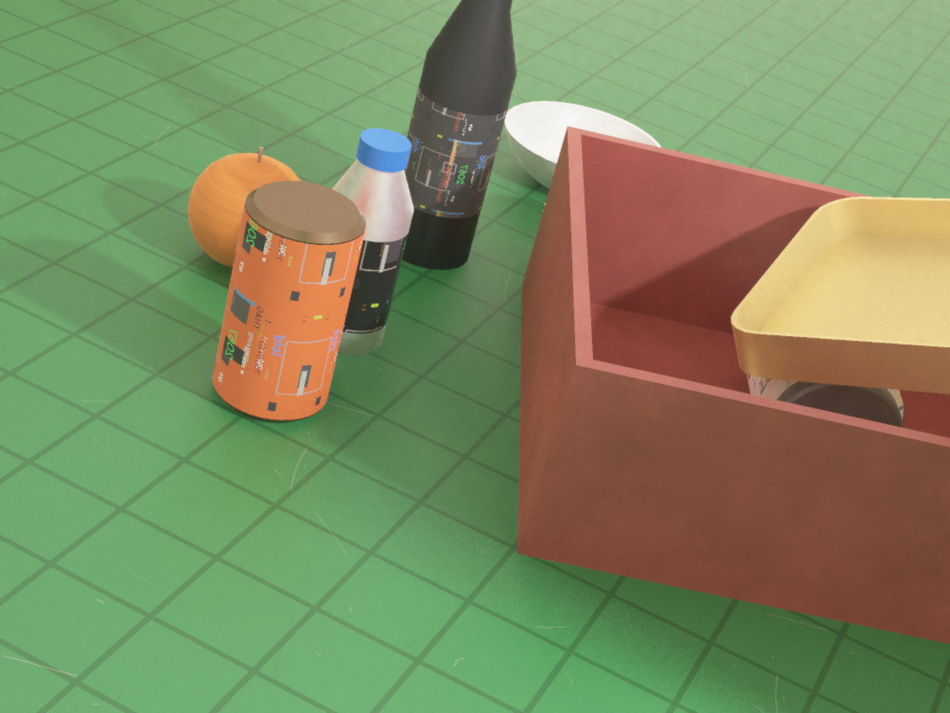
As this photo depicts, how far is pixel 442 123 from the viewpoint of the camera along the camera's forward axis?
1107mm

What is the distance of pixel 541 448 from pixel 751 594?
13.8 centimetres

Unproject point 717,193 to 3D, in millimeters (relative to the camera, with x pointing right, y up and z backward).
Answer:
(158, 106, -1122)

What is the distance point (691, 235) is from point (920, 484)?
1.004ft

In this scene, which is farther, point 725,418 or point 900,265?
point 900,265

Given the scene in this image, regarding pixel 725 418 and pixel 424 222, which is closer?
pixel 725 418

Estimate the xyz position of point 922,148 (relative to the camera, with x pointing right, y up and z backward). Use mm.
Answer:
(410, 191, -1579)

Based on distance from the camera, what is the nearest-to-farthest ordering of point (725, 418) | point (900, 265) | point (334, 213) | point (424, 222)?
point (725, 418)
point (334, 213)
point (900, 265)
point (424, 222)

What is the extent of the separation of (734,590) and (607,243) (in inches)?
11.93

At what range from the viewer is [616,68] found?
1.57 metres

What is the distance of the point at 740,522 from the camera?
2.945 feet

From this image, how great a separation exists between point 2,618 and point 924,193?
37.86 inches

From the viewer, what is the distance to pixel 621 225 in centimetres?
113.5

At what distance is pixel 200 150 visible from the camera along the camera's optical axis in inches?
48.42

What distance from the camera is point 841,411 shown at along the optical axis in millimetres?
989

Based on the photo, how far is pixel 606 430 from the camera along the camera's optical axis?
2.858 ft

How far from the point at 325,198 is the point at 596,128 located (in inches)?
18.69

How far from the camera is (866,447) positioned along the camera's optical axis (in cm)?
87.1

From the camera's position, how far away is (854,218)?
1.10m

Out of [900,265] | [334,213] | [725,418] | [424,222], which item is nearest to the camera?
[725,418]

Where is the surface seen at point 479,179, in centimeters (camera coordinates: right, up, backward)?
(0.3, 11.6, -113.5)

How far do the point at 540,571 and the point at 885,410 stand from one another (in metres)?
0.23
